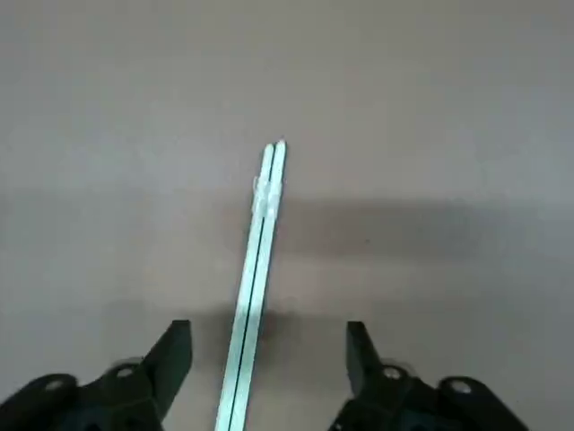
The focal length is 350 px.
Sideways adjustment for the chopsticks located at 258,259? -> 0.8 cm left
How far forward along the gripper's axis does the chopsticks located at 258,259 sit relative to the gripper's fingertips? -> 3.6 cm
